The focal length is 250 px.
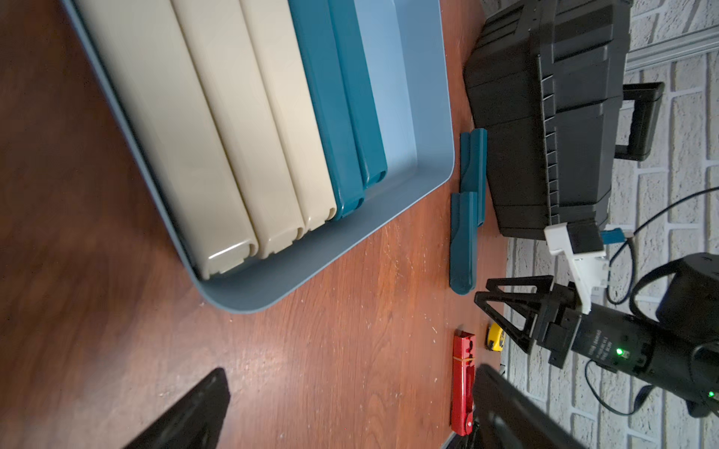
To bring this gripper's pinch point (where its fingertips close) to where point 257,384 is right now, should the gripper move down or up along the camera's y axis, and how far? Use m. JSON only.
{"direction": "down", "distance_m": 0.041}

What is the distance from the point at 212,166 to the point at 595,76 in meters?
0.45

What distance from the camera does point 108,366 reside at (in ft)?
0.35

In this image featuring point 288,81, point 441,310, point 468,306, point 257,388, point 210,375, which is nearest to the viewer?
point 210,375

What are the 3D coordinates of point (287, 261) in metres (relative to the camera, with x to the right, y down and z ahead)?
(-0.039, 0.018, 0.145)

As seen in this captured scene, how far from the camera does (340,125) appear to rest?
15.6 centimetres

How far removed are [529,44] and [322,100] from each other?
1.132 feet

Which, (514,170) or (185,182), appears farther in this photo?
(514,170)

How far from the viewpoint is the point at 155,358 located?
0.388ft

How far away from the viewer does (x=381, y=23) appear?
0.24 m

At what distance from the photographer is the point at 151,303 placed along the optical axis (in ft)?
0.38

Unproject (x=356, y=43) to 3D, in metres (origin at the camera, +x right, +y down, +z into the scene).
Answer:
(0.001, -0.113, 0.163)

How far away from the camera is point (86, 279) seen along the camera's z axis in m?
0.10

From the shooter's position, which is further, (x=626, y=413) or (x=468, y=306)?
(x=626, y=413)

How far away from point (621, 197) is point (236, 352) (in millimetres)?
812

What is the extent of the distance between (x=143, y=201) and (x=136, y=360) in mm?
67

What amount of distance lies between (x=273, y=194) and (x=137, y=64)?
0.209 ft

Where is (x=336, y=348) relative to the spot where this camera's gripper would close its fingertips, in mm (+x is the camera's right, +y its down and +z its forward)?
(-16, 43, 114)

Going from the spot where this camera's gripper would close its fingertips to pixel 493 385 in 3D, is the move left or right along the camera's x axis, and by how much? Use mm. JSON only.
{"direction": "right", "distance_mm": 45}

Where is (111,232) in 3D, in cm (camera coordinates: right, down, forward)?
(-10.3, 0.1, 10.6)

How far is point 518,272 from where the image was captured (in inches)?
27.71

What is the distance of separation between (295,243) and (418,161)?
19.0 centimetres

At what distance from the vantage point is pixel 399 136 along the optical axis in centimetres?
26.7

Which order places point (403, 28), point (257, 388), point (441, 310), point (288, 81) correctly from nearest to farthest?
point (288, 81) → point (257, 388) → point (403, 28) → point (441, 310)

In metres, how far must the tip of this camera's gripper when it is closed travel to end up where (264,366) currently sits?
0.09

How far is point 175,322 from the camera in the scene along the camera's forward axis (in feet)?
0.41
